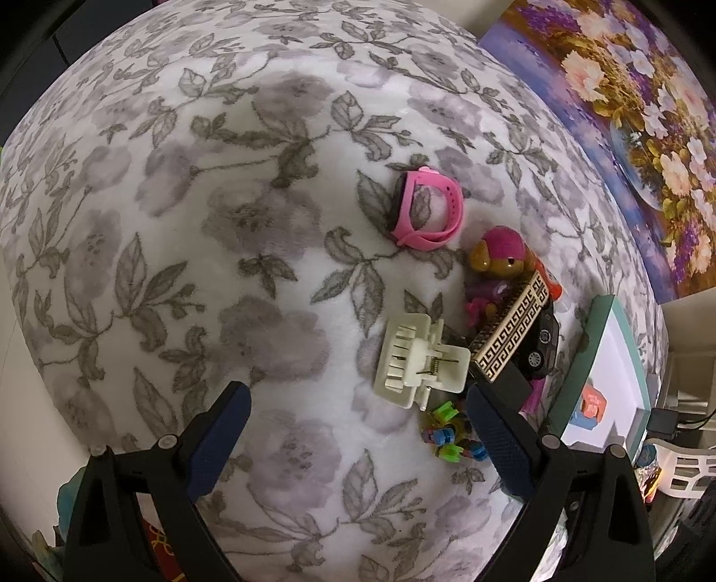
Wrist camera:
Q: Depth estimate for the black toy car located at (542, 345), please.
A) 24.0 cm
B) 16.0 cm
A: B
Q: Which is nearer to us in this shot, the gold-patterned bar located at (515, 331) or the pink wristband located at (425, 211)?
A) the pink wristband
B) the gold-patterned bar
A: B
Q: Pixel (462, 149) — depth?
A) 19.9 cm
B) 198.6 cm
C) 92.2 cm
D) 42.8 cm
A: A
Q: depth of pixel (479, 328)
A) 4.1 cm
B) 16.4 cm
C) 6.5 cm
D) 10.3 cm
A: B
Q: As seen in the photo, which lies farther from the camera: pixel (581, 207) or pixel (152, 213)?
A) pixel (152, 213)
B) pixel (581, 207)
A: B
